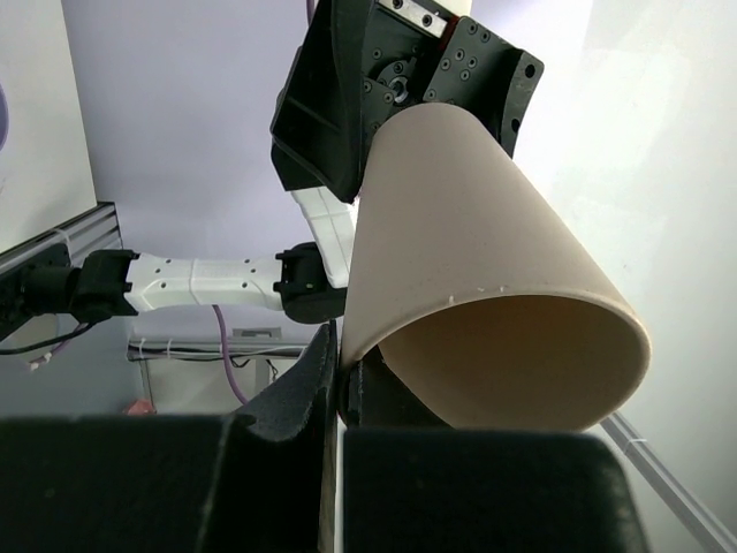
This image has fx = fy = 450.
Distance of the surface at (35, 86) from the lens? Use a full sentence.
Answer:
From the viewpoint of this photo, the surface at (35, 86) is 608 mm away.
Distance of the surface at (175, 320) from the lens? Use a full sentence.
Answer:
From the viewpoint of this photo, the surface at (175, 320) is 938 mm away.
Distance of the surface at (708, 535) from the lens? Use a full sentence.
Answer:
From the viewpoint of this photo, the surface at (708, 535) is 601 mm away.
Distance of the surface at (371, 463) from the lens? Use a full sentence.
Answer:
From the viewpoint of this photo, the surface at (371, 463) is 31 mm away.
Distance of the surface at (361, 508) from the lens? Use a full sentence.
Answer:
From the viewpoint of this photo, the surface at (361, 508) is 30 mm away.
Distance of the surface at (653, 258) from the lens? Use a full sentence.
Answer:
From the viewpoint of this photo, the surface at (653, 258) is 1049 mm away.
